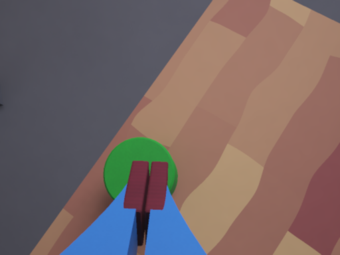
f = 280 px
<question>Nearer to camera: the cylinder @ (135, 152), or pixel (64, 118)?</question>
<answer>cylinder @ (135, 152)</answer>
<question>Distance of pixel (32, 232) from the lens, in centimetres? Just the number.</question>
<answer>18.8</answer>
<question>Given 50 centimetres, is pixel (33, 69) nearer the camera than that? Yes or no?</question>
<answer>Yes</answer>
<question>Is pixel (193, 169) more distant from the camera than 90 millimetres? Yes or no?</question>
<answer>Yes</answer>
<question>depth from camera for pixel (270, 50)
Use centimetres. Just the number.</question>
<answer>20.5</answer>
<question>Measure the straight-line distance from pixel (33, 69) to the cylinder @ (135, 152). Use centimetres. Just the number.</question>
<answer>11.8</answer>
